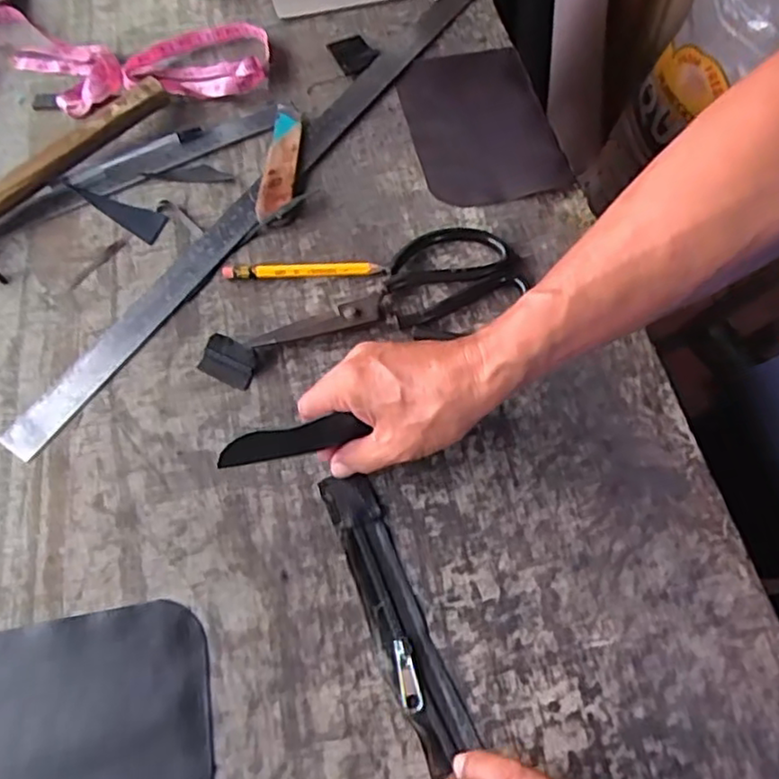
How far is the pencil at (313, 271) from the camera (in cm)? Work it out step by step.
Edges: (221, 273), (384, 269)
Physical size across the view ≈ 12.6 cm
Apparent size = √((384 - 221)² + (273 - 269)²) = 163 px
Focal length ≈ 670 px
Depth = focal length · physical size / apparent size = 670 · 12.6 / 163 = 51.8 cm
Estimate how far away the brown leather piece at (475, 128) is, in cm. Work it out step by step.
Edges: (450, 55), (503, 204)
Physical size across the view ≈ 14.2 cm
Apparent size = √((503 - 450)² + (204 - 55)²) = 158 px
Depth = focal length · physical size / apparent size = 670 · 14.2 / 158 = 60.2 cm
